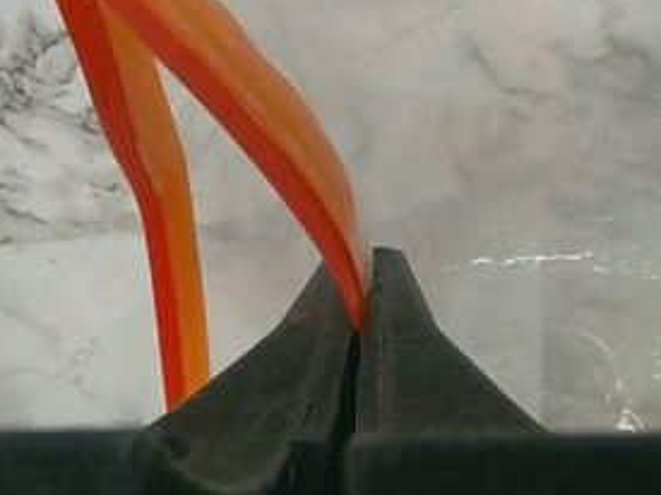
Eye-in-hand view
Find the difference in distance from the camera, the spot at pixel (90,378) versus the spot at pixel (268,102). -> ~226 mm
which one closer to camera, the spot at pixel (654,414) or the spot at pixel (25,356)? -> the spot at pixel (654,414)
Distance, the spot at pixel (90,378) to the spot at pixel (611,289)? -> ~180 mm
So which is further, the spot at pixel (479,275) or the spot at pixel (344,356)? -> the spot at pixel (479,275)
